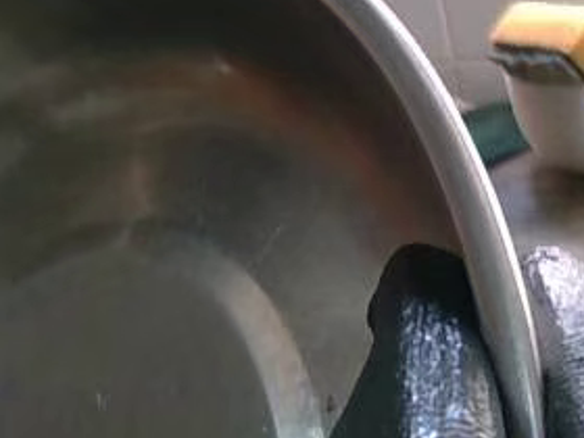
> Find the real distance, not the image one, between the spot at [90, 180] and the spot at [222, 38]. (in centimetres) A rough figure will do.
5 cm
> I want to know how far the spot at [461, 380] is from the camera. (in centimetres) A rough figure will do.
7 cm
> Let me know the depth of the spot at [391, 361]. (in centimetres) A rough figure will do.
7 cm
